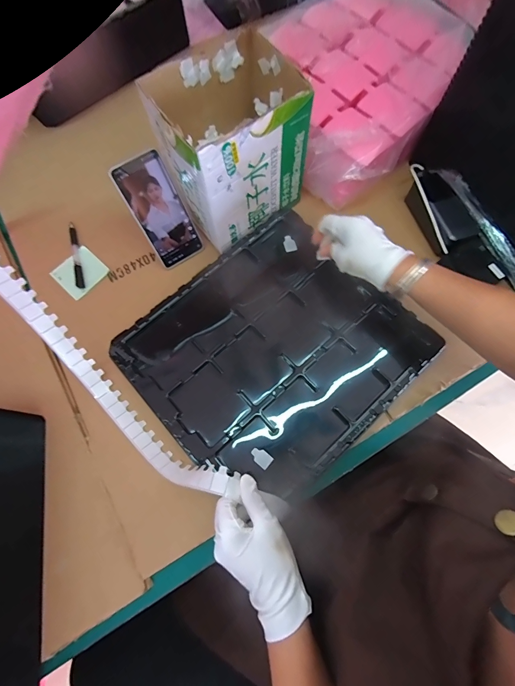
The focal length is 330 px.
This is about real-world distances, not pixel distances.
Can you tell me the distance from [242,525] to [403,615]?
0.569 ft

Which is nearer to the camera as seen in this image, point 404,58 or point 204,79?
point 204,79

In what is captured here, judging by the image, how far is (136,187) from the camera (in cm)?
48.1

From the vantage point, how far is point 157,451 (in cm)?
47.4

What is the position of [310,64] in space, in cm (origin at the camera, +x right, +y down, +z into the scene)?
(8.5, -44.8, 53.2)

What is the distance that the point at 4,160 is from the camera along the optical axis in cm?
62.1

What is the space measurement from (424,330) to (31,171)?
0.745 m

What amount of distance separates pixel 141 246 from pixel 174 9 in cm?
51.6

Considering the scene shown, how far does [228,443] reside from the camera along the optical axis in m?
0.450

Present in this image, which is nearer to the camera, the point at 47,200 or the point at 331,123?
the point at 331,123

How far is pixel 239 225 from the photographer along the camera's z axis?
535 millimetres

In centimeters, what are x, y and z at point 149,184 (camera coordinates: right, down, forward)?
(-15.9, -23.2, 48.6)

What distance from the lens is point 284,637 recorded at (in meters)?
0.337

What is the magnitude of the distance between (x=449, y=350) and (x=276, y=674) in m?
0.454

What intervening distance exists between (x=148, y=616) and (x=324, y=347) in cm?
46.4

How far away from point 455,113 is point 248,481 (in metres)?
0.604

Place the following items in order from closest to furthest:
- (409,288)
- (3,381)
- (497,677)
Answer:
(497,677) < (409,288) < (3,381)

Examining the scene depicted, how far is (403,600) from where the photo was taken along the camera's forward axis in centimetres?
25.5

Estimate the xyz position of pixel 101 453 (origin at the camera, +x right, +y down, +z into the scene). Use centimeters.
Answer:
(-22.9, 16.2, 48.7)

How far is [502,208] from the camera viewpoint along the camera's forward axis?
500 mm

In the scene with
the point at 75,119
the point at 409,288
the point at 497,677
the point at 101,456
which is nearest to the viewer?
the point at 497,677

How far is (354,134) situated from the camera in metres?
0.477

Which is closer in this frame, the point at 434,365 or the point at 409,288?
the point at 409,288
